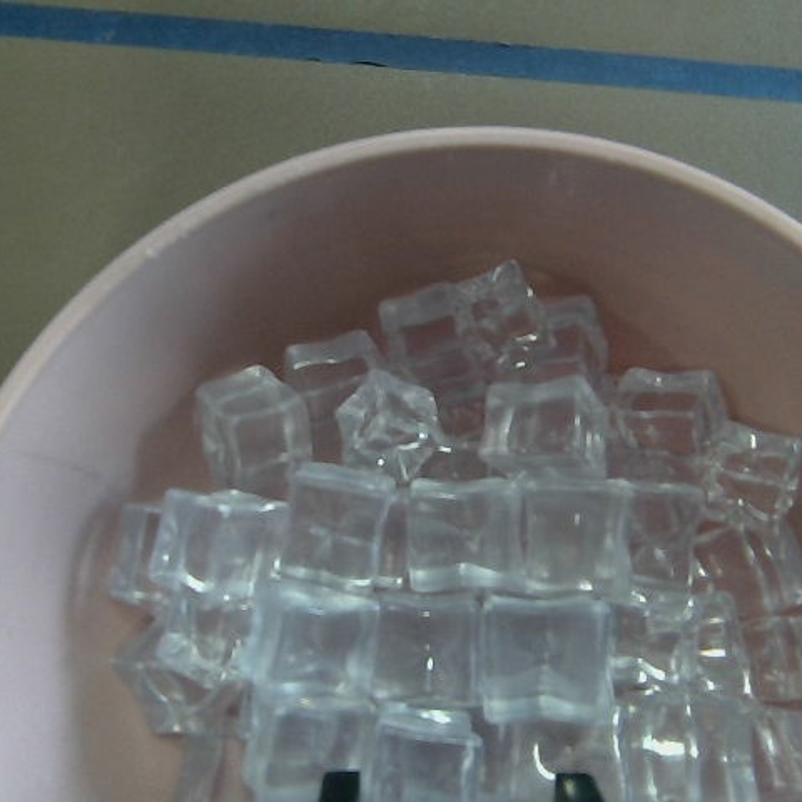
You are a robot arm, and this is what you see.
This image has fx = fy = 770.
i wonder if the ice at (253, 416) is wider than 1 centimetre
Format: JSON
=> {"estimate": true}
